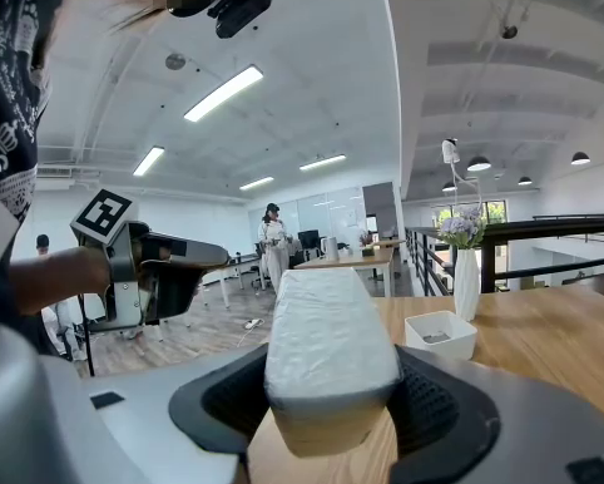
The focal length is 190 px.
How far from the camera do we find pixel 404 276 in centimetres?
334.2

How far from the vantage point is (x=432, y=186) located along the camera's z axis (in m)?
4.973

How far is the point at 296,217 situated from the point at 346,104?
3356 millimetres

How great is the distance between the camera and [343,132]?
441.2 cm

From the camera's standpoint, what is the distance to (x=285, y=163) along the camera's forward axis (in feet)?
19.614

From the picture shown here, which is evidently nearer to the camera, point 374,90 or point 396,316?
point 396,316

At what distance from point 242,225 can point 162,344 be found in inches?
200.58

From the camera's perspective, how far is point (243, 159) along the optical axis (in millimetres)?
5463

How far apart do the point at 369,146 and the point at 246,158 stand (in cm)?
353.8

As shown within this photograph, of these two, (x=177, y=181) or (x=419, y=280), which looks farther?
(x=177, y=181)

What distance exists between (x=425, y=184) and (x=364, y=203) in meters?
2.257

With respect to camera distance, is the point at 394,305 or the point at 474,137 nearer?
the point at 394,305

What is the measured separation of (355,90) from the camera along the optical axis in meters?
3.014

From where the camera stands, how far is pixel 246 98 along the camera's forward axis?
10.171 ft

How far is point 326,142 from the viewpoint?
4.876m

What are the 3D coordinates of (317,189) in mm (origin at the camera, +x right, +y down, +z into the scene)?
(446, -1554, 5574)

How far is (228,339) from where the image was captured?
205.4 centimetres

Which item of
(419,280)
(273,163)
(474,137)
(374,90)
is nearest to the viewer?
(419,280)

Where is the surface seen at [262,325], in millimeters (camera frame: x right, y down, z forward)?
(-535, 1074, 2344)

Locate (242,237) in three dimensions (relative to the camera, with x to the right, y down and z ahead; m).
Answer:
(-2.099, -0.166, 6.676)

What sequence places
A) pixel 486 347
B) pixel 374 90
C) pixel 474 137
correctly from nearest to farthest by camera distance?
pixel 486 347 < pixel 374 90 < pixel 474 137

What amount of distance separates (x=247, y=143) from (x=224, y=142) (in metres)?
0.566

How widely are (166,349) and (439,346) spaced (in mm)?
2783
